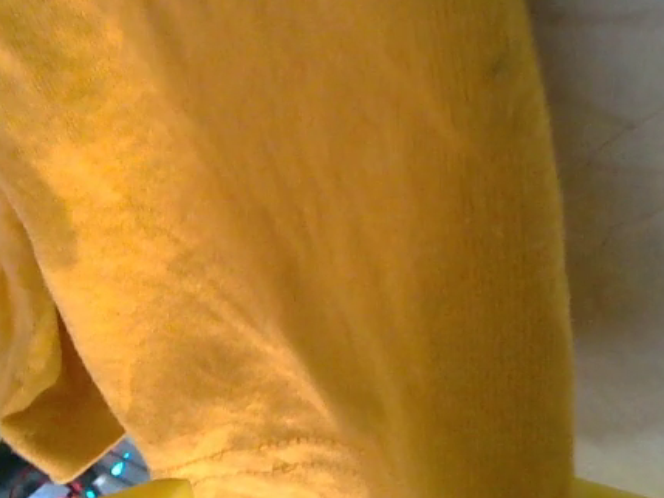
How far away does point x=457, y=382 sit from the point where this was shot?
around 7.0 centimeters
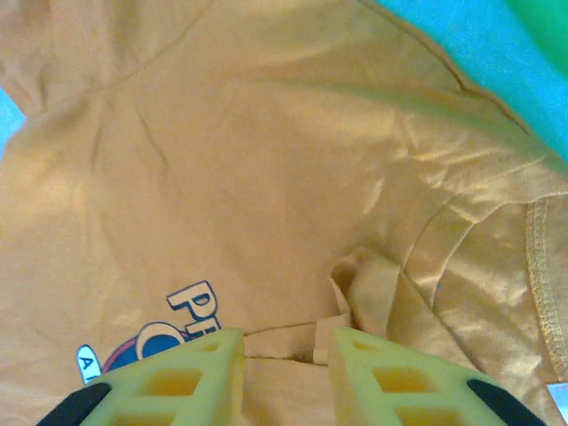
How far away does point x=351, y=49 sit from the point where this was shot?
around 15.8 centimeters
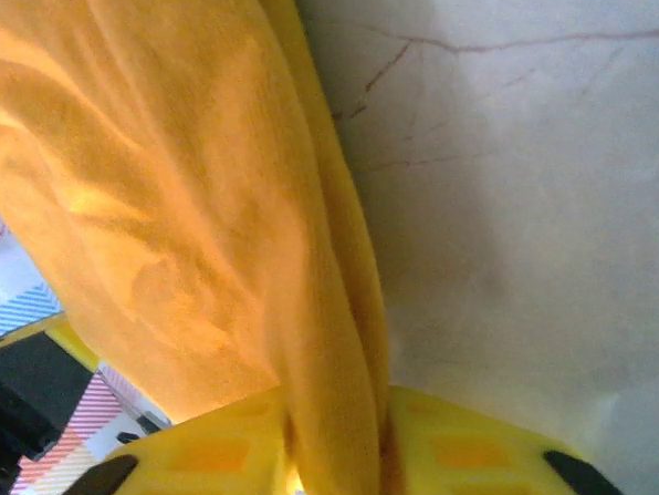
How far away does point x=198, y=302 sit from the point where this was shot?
around 10.3 centimeters
